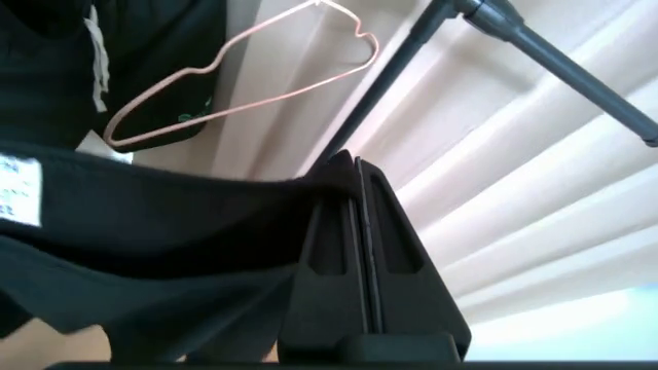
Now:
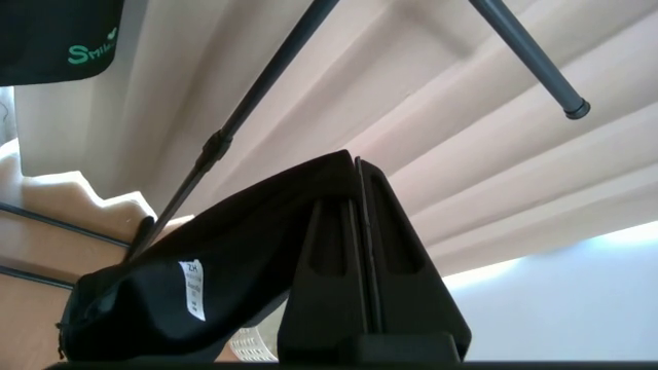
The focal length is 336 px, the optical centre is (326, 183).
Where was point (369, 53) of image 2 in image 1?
[430, 96]
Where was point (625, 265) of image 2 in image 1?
out of view
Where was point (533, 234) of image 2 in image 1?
[629, 264]
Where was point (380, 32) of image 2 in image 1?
[439, 77]
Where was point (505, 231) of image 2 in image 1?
[594, 261]
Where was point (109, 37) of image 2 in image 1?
[206, 104]
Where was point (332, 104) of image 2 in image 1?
[397, 144]
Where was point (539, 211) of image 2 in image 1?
[633, 238]
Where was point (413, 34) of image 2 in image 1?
[471, 75]
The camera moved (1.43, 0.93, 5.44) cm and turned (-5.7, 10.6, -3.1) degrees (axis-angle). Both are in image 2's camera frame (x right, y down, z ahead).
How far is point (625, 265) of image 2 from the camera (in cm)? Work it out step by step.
Match in image 1: out of view, so can't triangulate
Depth by eye ≈ 84.0 cm
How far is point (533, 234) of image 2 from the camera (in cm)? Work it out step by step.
Match in image 1: (629, 264)
Lens distortion: too large to triangulate
Depth by eye ≈ 101.6 cm
